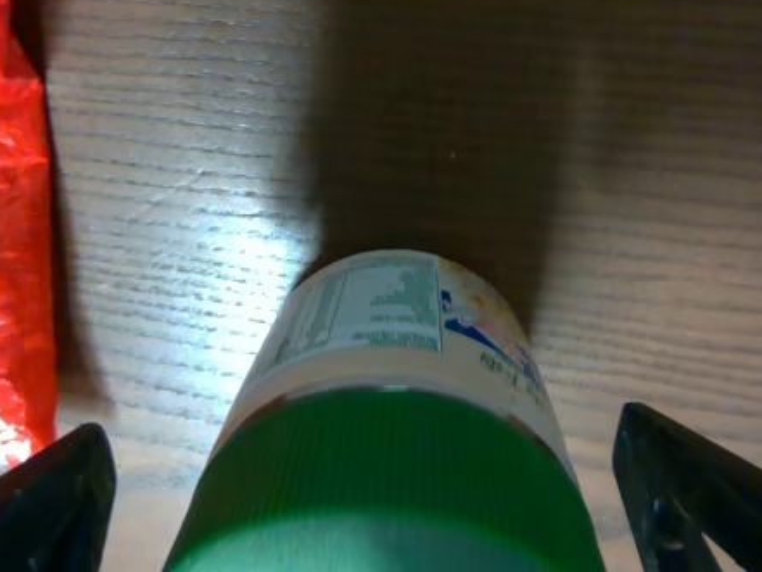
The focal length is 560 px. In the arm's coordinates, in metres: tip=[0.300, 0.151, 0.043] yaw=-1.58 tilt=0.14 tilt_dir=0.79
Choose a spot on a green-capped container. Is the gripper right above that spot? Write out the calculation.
Green-capped container: pixel (387, 469)
Where the gripper would land: (372, 323)
Offset right in the image ≈ 0.007 m
Offset up in the image ≈ 0.017 m (measured in the arm's xy plane; from this camera angle, the point appears below the landing spot)
Image right, in the arm's axes = (cos(yaw), sin(yaw)) = (cos(-1.58), sin(-1.58)) = (-0.009, -1.000)
Image up, in the arm's axes = (-sin(yaw), cos(yaw)) = (1.000, -0.009)
Move = offset right × image right + offset up × image up = 0.007 × (-0.009, -1.000) + 0.017 × (1.000, -0.009) = (0.017, -0.007) m
Goal = tip + move = (0.300, 0.151) + (0.017, -0.007) = (0.317, 0.144) m
Distance to move = √(0.017² + (-0.007)²) = 0.018 m
Lined up (within 0.02 m)? 0.018 < 0.02, so yes
